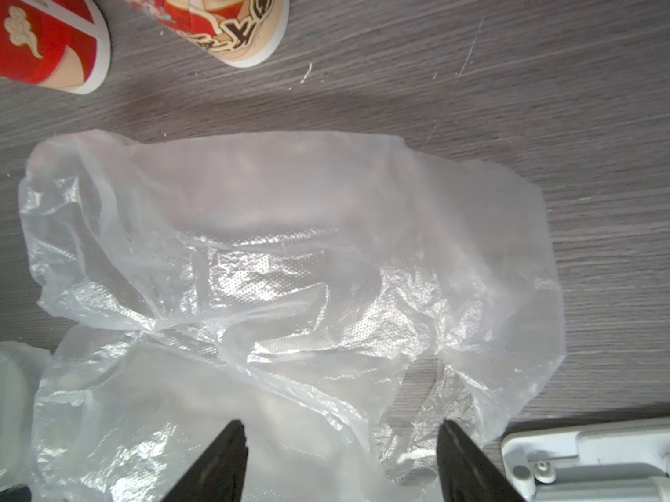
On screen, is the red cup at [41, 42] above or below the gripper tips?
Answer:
above
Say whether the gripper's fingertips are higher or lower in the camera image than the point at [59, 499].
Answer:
higher
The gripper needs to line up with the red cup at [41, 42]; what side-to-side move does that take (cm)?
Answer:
left 17.5 centimeters
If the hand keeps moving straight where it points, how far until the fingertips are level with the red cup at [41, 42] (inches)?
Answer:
5.5 inches
